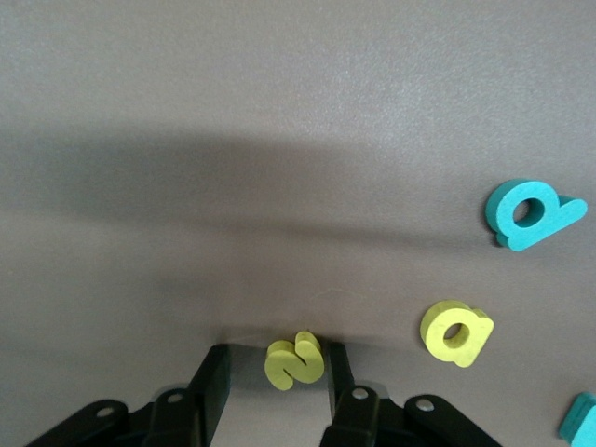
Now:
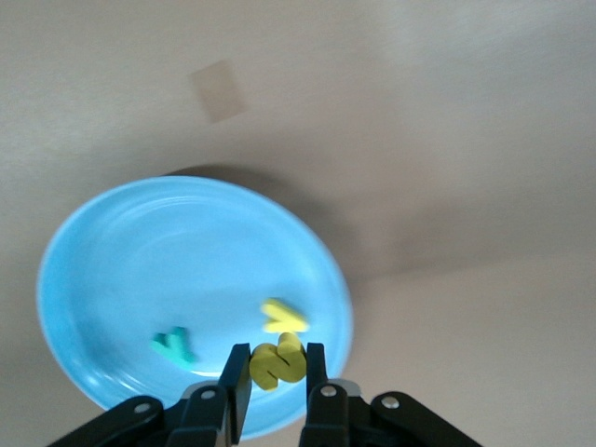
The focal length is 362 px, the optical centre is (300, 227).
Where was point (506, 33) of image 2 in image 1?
out of view
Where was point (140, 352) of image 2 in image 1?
out of view
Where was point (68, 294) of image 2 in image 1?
out of view
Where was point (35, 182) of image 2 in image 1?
out of view
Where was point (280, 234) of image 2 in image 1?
out of view
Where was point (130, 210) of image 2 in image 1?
out of view
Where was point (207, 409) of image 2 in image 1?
on the gripper
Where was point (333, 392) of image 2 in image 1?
on the gripper
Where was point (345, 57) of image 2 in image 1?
out of view
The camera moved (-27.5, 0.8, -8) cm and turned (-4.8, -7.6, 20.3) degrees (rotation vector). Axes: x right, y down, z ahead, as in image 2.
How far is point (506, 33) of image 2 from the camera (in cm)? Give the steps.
Same point in image 1: out of view, so can't triangulate
Estimated depth ≈ 19.3 cm
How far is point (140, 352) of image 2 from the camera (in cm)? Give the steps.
Same point in image 1: out of view, so can't triangulate
Estimated depth ≈ 25.9 cm
